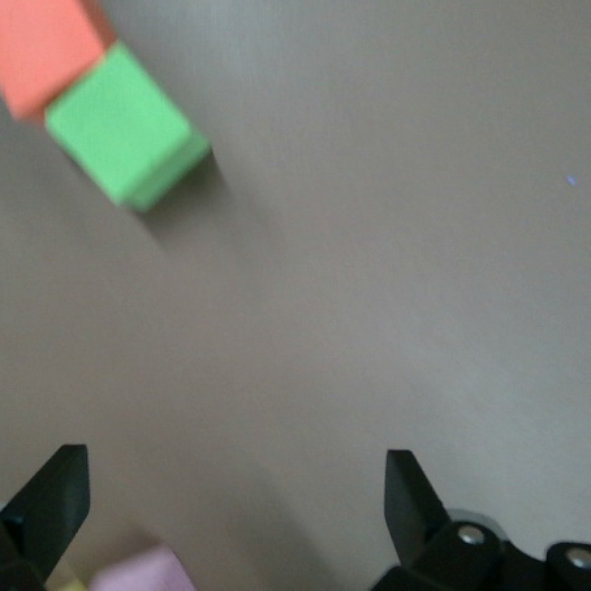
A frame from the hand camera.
Would you say the red block located at <38, 30> is left or right of the gripper?
Answer:
left
How far in front of the tool tip does the green block located at <113, 121> sit along the approach axis, ignoring sideways offset? Roughly is fine.
Answer:
12cm
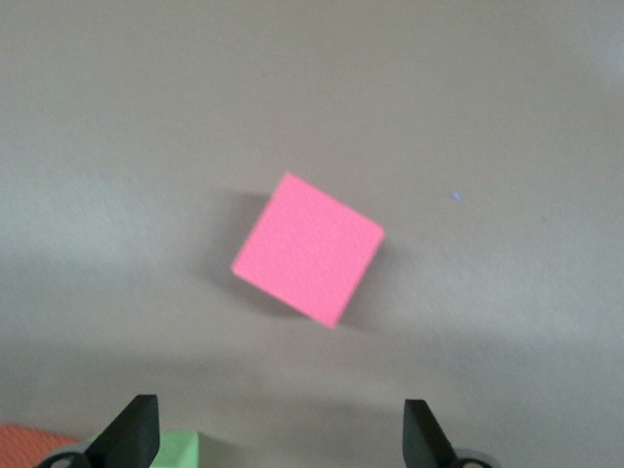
Would you say the red block located at <11, 449> is left or right of the gripper?
Answer:
left
How far in front of the tool tip does the pink block located at <308, 252> sit along the approach axis, ignoring sideways offset? Roughly is fine.
Answer:
6cm
